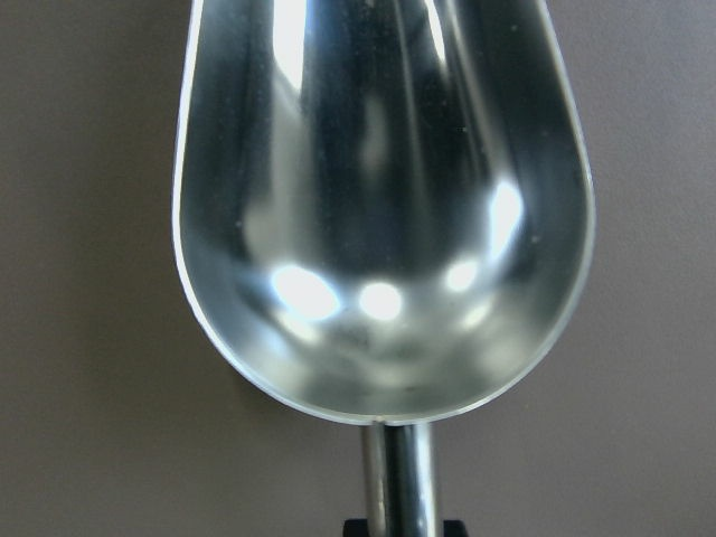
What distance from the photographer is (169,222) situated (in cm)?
16.2

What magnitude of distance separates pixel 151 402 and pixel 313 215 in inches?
3.37

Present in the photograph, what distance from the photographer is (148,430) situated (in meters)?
0.171

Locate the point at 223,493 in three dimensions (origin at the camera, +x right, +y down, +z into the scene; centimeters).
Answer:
(-4.6, 7.7, 17.5)

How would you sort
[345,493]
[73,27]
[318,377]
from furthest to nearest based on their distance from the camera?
[345,493], [73,27], [318,377]

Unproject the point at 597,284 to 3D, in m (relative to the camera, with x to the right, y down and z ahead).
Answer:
(0.077, 0.006, 0.167)

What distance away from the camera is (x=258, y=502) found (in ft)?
0.575

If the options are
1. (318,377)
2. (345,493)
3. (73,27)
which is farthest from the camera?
(345,493)

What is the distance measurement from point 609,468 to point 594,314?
54 millimetres

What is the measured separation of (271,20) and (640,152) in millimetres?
117

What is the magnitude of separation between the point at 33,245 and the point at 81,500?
0.087m

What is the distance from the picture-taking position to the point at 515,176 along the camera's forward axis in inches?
5.58

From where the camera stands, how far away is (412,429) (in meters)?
0.120

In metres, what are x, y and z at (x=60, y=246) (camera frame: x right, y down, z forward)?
(-0.093, -0.006, 0.162)

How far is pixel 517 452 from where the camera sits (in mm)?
174

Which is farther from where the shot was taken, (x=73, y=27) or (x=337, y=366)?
(x=73, y=27)

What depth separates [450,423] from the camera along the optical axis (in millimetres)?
172

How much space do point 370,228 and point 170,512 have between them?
120 millimetres

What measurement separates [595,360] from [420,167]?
3.50 inches

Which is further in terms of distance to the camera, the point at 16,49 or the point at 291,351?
the point at 16,49

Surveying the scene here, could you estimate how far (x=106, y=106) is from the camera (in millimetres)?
156

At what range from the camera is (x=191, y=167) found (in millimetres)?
131
